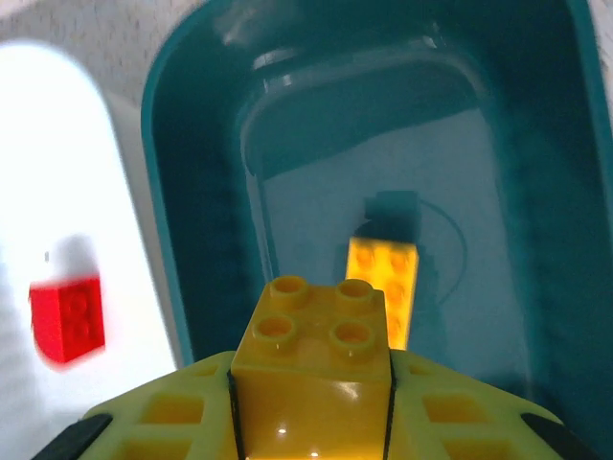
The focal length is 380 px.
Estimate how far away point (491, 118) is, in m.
0.180
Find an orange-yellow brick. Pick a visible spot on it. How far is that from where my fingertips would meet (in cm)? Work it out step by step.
Where the fingertips would meet: pixel (313, 373), depth ≈ 9.3 cm
Orange-yellow brick: pixel (311, 369), depth ≈ 7.0 cm
Forward = object depth − fingertip depth = 7.0 − 9.3 = -2.3 cm
Right of the fingertips ≈ -0.1 cm
Down from the fingertips ≈ -0.9 cm
Straight-line distance = √(forward² + right² + down²) = √((-2.3)² + (-0.1)² + (-0.9)²) = 2.5 cm
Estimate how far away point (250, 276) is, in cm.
20.5
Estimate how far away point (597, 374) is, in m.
0.141
